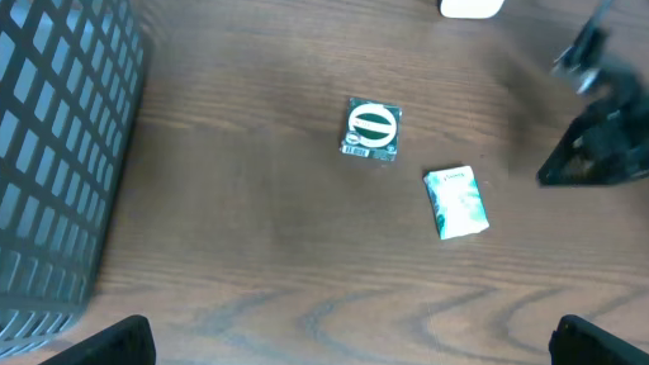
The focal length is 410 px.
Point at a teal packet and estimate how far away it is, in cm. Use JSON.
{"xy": [451, 185], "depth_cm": 47.2}
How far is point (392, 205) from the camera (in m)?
0.474
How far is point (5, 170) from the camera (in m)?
0.240
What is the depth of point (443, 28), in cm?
57.3
